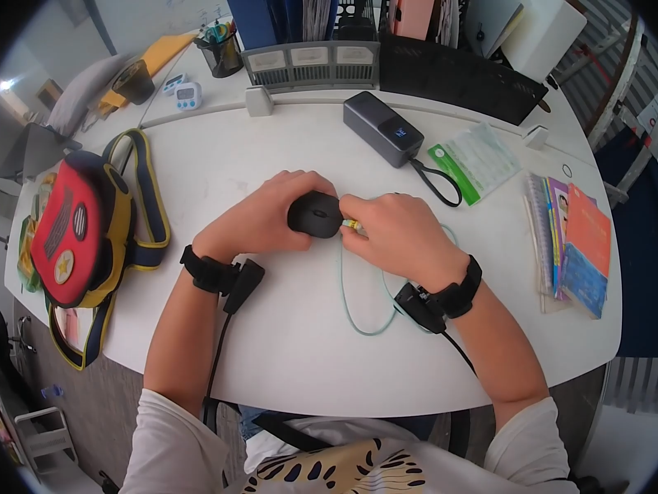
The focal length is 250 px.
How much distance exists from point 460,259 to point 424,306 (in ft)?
0.22

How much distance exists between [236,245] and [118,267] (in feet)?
0.76

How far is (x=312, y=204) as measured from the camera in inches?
12.01

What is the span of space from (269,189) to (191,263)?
0.12 meters

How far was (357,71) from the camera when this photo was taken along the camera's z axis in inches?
14.93

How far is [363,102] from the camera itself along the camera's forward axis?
345 millimetres

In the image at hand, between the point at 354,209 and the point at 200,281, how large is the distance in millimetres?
182

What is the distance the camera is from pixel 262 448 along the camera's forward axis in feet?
1.19

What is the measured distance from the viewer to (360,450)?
0.896 ft

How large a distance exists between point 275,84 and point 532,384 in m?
0.63

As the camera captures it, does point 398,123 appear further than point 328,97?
No

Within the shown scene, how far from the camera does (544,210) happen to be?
0.32 m

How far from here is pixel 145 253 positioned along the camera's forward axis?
0.33 m

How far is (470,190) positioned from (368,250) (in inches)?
8.75

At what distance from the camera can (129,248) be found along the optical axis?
322mm

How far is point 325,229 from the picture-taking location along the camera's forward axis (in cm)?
30.5

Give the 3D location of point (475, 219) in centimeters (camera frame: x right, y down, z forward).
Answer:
(22.7, -4.5, 34.4)

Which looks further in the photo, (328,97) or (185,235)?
(328,97)

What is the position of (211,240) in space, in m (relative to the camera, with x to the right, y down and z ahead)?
(-0.129, -0.008, 0.257)

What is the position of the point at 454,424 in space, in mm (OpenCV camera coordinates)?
(267, 378, 391)
